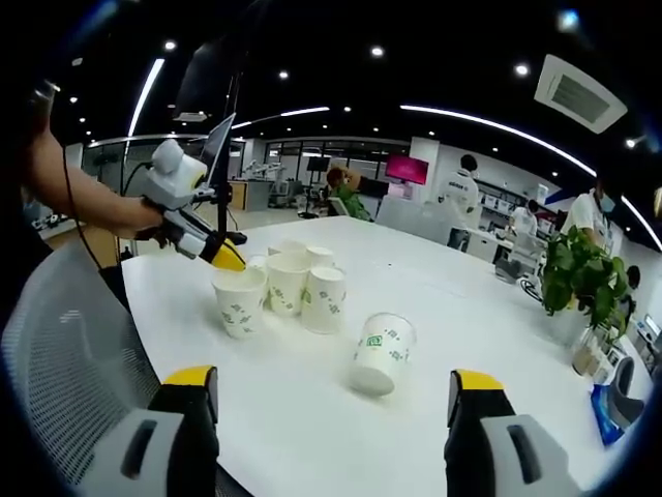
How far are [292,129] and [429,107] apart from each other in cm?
353.2

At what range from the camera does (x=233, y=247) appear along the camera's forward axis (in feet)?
0.94

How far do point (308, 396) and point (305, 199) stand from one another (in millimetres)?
5092

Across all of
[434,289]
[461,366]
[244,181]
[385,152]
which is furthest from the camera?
[385,152]

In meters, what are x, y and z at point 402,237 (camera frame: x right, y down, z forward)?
(0.364, -0.139, 1.059)

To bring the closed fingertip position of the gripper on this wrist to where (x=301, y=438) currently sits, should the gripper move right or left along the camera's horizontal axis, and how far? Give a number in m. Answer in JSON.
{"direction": "left", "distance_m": 0.039}

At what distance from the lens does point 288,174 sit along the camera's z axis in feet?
16.72

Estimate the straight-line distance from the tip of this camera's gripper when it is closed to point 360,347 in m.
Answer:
0.11

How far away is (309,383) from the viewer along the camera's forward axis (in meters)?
0.23

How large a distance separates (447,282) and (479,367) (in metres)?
0.36

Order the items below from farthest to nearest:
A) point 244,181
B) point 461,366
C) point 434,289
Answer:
point 244,181, point 434,289, point 461,366

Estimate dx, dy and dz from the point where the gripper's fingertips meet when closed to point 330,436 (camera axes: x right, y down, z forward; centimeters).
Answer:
(-1.2, 11.0, 3.6)

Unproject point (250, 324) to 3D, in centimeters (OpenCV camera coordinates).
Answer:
(-10.5, 7.8, 26.6)

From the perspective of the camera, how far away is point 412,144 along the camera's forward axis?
438.7cm

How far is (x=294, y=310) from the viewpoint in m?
0.34

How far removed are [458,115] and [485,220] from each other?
2.52 meters

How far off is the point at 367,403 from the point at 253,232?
0.69 meters

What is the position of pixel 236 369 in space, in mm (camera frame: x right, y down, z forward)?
(-112, 123, 221)

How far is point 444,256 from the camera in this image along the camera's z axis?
87.2 centimetres

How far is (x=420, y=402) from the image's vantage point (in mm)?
208

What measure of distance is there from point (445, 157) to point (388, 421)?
18.032ft

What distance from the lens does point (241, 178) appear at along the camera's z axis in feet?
15.62

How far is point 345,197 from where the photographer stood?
215.5cm

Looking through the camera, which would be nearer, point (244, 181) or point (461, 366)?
point (461, 366)

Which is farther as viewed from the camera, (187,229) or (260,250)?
(260,250)

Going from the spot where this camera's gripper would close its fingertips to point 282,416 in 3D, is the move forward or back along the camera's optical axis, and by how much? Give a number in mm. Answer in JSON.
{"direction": "forward", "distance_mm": 49}

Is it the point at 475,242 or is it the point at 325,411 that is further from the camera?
the point at 475,242
